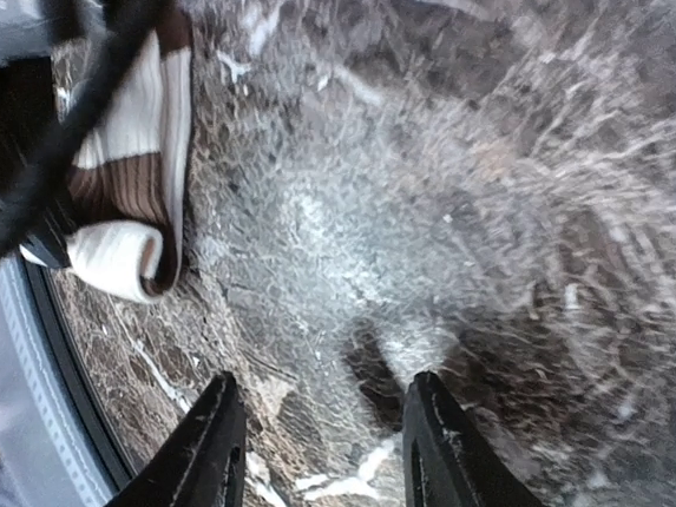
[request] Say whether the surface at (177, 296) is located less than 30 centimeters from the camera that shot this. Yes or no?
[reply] Yes.
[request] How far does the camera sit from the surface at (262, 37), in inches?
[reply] Roughly 4.5 inches.
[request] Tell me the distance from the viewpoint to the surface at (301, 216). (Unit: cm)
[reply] Roughly 11.3 centimeters.
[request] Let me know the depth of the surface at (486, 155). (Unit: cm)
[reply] Roughly 8.7 centimeters.
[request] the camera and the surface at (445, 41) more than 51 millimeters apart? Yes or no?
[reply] Yes.
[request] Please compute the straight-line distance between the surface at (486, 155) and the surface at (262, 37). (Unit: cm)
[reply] Roughly 7.9 centimeters.
